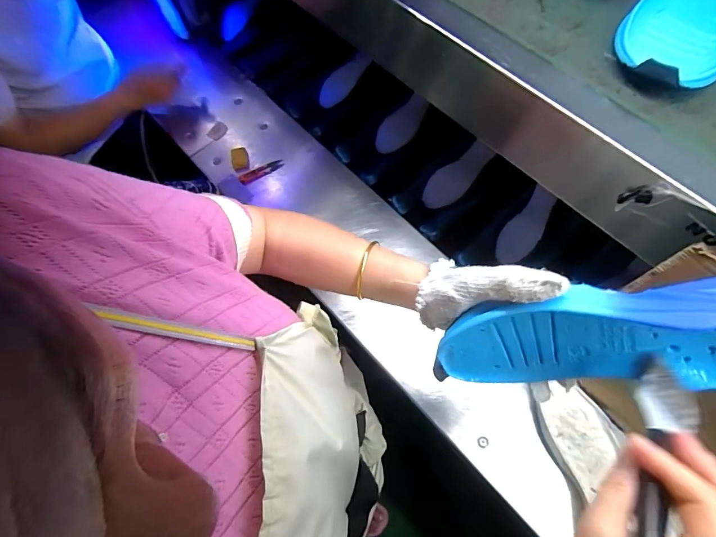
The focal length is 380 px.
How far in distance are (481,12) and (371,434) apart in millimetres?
482

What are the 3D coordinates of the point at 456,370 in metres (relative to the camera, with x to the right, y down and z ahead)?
(0.088, 0.091, 0.341)

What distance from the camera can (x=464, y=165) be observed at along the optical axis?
0.821m

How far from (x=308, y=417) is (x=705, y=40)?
0.473 meters

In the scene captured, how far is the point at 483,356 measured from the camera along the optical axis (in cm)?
33.3

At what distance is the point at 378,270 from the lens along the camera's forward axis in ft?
1.180

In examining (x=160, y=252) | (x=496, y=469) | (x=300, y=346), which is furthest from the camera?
(x=496, y=469)

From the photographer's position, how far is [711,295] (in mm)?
232

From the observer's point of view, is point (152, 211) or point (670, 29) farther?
point (670, 29)

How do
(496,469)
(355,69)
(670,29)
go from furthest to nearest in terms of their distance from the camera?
(355,69)
(496,469)
(670,29)

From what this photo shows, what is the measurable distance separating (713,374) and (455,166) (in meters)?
0.640

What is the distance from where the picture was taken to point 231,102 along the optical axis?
974 mm

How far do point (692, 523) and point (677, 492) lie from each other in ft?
0.048

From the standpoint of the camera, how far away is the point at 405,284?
1.144 ft

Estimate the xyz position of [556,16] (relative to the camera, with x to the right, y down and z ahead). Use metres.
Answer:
(0.205, -0.260, 0.389)

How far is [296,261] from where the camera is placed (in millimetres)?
387

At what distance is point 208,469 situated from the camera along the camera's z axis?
0.227m

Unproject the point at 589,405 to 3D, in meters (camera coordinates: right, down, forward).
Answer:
(0.373, 0.221, 0.613)

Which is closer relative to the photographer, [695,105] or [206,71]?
[695,105]

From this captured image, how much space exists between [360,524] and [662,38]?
550 millimetres

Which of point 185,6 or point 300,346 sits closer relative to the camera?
point 300,346

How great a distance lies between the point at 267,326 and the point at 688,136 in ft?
1.280

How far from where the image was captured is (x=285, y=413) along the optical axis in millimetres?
263
